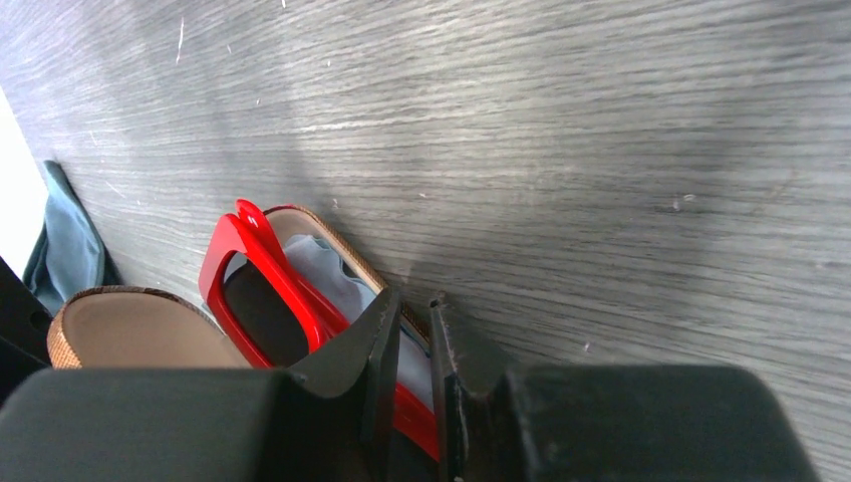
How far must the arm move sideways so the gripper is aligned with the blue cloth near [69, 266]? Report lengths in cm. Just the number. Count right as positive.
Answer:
-33.3
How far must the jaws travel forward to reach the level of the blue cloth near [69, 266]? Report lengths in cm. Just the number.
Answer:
16.8
